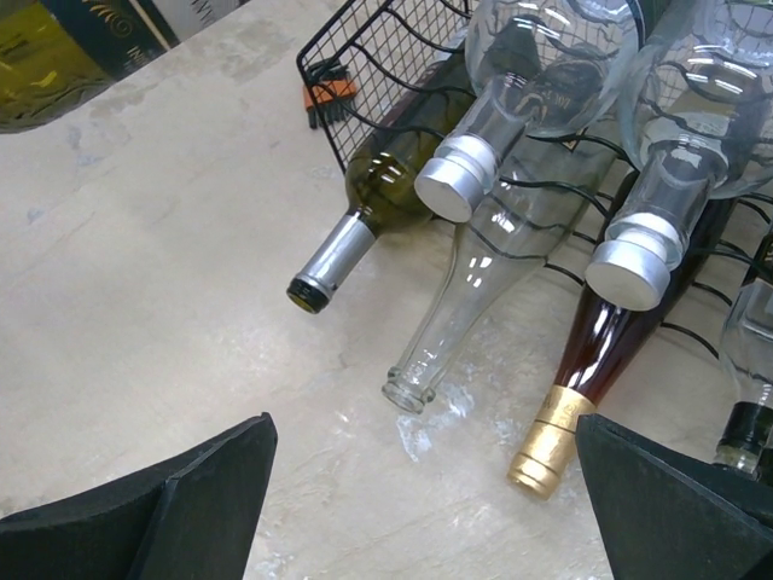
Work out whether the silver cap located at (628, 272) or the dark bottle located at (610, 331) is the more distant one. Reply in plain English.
Ranking the silver cap located at (628, 272) and the dark bottle located at (610, 331) by depth, the farther comes out as the dark bottle.
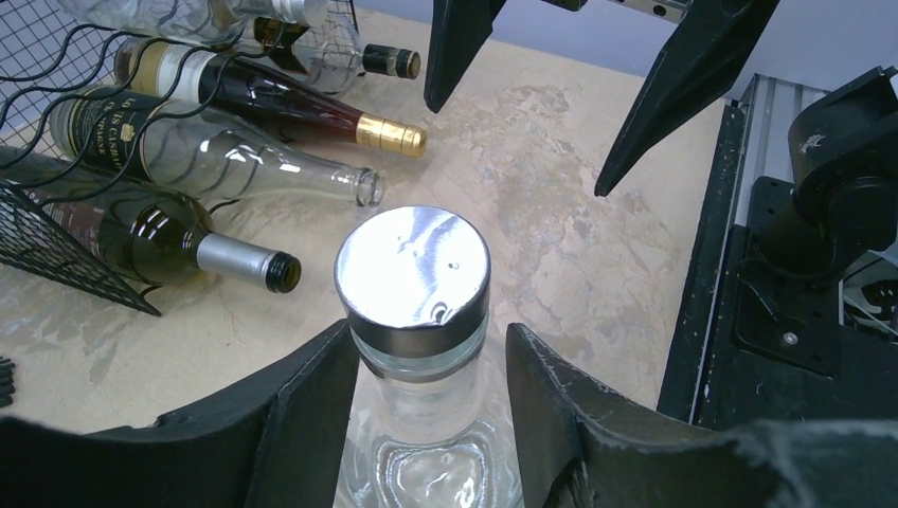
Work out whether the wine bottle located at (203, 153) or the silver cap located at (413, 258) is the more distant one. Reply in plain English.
Ranking the wine bottle located at (203, 153) and the silver cap located at (413, 258) by depth, the farther comes out as the wine bottle.
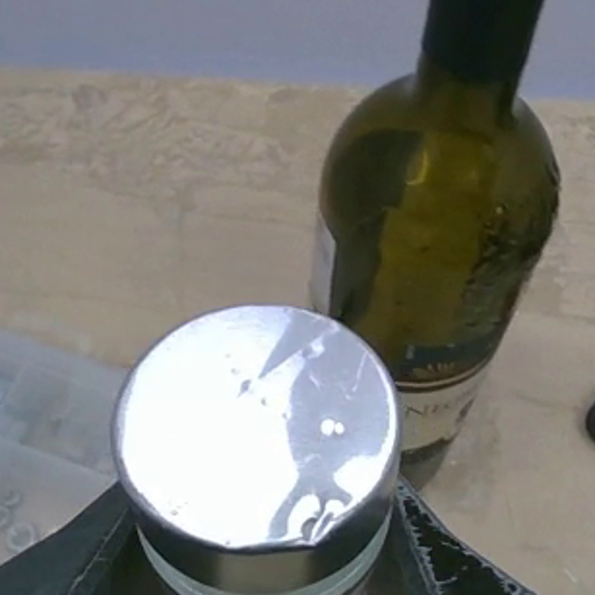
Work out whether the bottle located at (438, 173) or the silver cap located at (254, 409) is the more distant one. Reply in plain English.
Ranking the bottle located at (438, 173) and the silver cap located at (254, 409) by depth, the farther comes out as the bottle.
